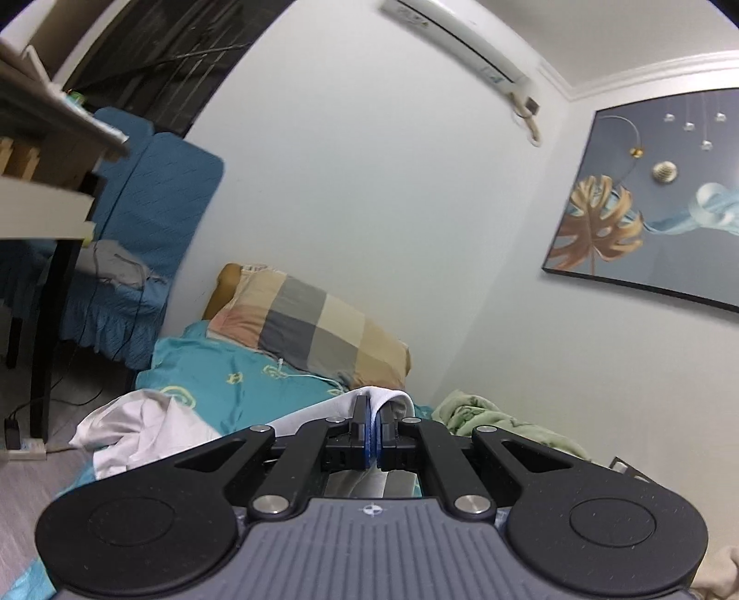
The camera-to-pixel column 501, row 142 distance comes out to 1.50m.
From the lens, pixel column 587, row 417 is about 0.91m away.
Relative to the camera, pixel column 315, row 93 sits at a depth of 1.21m.
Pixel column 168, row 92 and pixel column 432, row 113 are 1.21m apart.
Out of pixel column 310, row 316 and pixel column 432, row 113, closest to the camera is pixel column 310, row 316.
